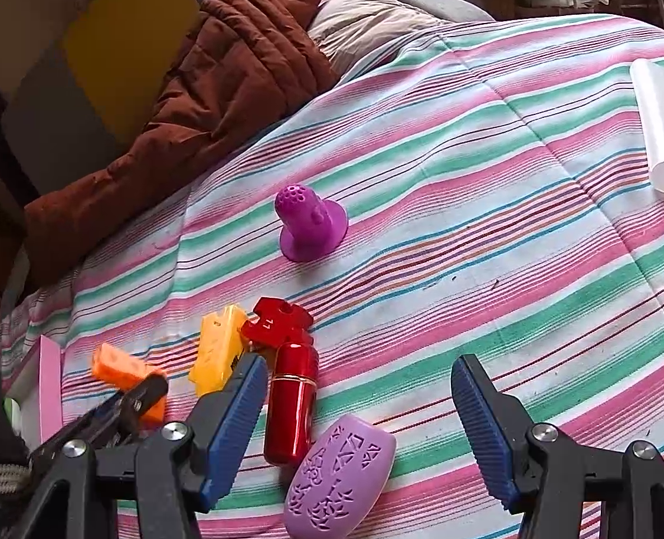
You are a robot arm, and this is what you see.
range the surface at <541, 455> to the purple stand at <311, 223>: 21 cm.
farther from camera (the orange block at <119, 370> vs the red cylinder at <293, 400>): The orange block.
more remote of the surface at <541, 455> and the purple stand at <311, 223>: The purple stand at <311, 223>.
greater camera distance (the surface at <586, 360>, the surface at <290, 334>): The surface at <290, 334>.
